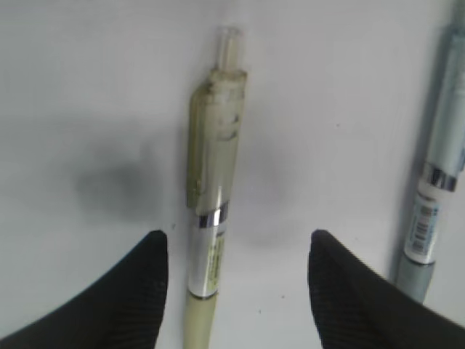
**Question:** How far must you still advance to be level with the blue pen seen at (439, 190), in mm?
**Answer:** 10 mm

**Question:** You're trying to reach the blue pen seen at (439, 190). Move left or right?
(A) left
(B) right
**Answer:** (B)

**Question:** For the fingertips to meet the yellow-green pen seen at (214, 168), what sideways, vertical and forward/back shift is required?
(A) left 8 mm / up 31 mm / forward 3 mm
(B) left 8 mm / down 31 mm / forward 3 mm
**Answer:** (A)

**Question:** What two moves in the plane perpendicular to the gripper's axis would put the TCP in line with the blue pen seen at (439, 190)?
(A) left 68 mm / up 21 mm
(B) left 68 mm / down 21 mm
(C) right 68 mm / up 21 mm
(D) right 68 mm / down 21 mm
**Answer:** (C)

